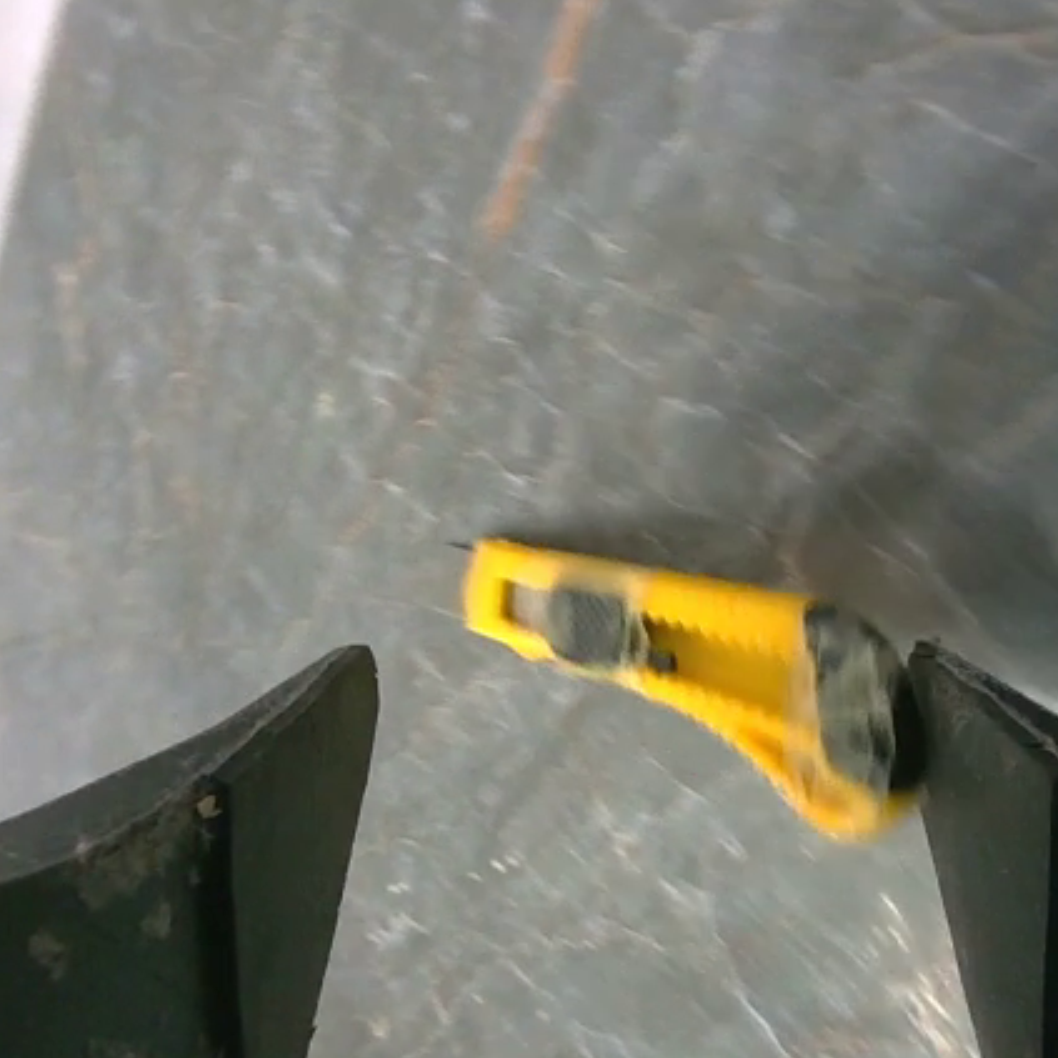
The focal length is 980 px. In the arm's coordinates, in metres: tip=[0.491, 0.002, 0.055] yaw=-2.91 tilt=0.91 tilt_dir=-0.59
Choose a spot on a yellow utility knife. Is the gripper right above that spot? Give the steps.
Yellow utility knife: at (789, 676)
Where the gripper would land: (721, 636)
Error right in the image ≈ 0.017 m
Error up in the image ≈ -0.001 m
Image right, in the arm's axes = (cos(yaw), sin(yaw)) = (cos(-2.91), sin(-2.91)) = (-0.973, -0.230)
Image up, in the arm's axes = (-sin(yaw), cos(yaw)) = (0.230, -0.973)
Move = error right × image right + error up × image up = 0.017 × (-0.973, -0.230) + (-0.001) × (0.230, -0.973) = (-0.017, -0.003) m
New position = tip + move = (0.491, 0.002) + (-0.017, -0.003) = (0.474, -0.001) m
Distance to move = √((-0.017)² + (-0.003)²) = 0.017 m
Lined up (within 0.02 m)? 0.017 < 0.02, so yes
